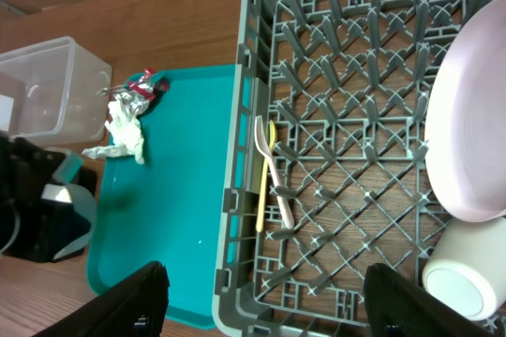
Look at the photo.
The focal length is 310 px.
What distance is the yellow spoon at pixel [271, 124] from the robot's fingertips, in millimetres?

The straight-line distance between the gripper tips and the yellow spoon at pixel [271, 124] is 357mm.

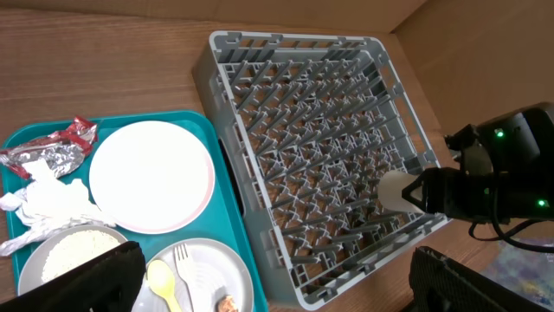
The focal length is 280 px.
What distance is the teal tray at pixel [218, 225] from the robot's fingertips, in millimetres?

The straight-line distance between the gripper tips and the teal tray at pixel [218, 225] is 415mm.

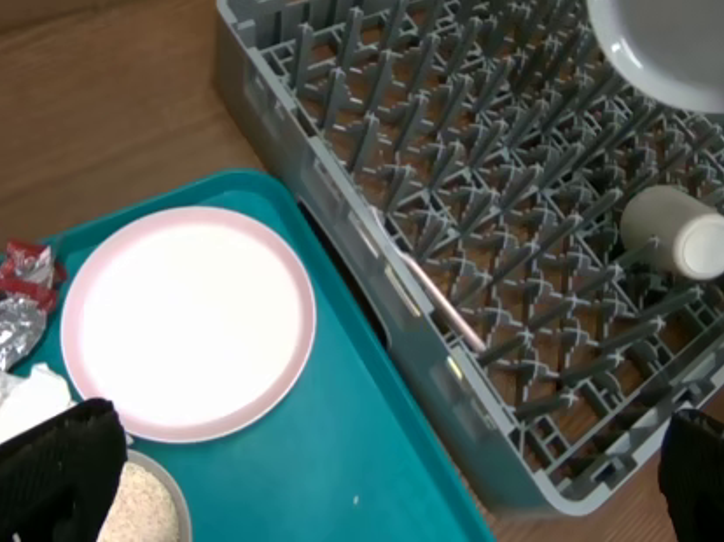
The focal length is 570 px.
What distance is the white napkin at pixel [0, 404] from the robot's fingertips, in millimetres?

The straight-line distance between the gripper tips and the white napkin at pixel [0, 404] is 386mm.

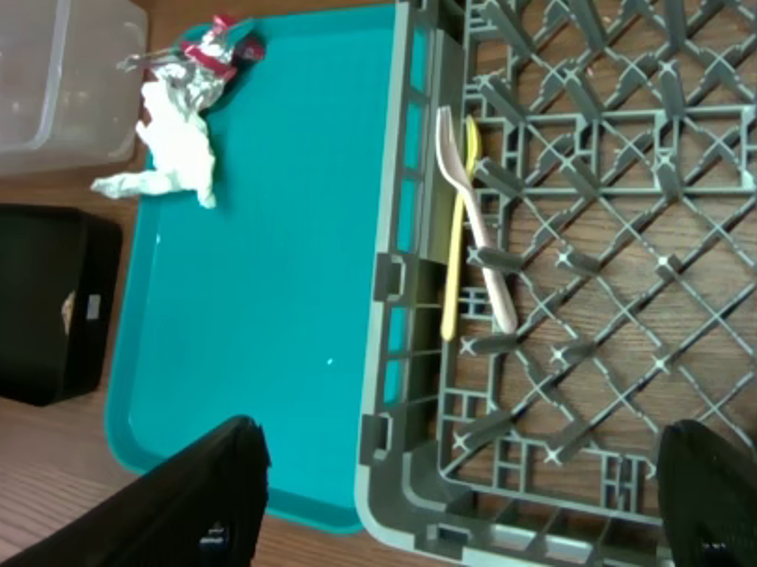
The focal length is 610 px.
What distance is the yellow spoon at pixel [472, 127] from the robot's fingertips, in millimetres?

The straight-line distance between the gripper tips and the yellow spoon at pixel [472, 127] is 356mm.

